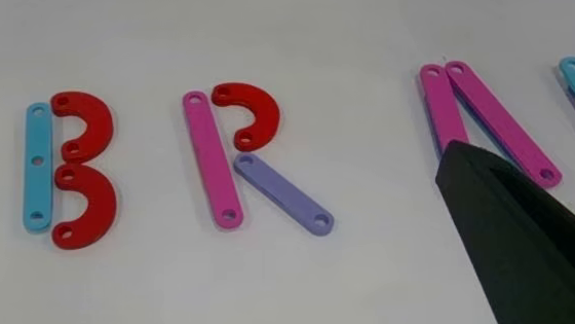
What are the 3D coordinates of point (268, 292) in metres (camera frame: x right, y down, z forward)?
(-0.013, 0.082, 0.423)

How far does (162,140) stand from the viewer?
0.488m

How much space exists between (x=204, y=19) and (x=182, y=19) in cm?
1.9

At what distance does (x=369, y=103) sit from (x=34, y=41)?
0.917 feet

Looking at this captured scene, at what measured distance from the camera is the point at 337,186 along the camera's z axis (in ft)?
1.576

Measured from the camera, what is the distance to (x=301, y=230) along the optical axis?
0.454 m

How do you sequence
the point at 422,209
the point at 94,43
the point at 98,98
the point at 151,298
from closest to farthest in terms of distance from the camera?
the point at 151,298, the point at 422,209, the point at 98,98, the point at 94,43

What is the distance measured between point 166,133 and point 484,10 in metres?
0.294

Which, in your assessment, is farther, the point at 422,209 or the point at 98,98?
the point at 98,98

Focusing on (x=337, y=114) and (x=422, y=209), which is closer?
(x=422, y=209)

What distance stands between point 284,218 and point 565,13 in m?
0.317

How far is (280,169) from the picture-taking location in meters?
0.484

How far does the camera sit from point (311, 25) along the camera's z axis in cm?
57.9

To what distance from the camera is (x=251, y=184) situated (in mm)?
472

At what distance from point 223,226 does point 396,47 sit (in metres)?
0.225

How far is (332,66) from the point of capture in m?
0.551

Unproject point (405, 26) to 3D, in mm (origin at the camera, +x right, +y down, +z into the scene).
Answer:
(93, -112, 588)

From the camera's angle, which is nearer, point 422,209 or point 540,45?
point 422,209

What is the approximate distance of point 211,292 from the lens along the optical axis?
1.371 ft

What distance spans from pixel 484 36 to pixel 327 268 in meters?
0.261

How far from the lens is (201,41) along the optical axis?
0.555 meters

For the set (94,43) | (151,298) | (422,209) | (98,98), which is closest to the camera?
(151,298)

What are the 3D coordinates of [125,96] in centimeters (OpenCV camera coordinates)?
(-12.7, -5.2, 51.0)
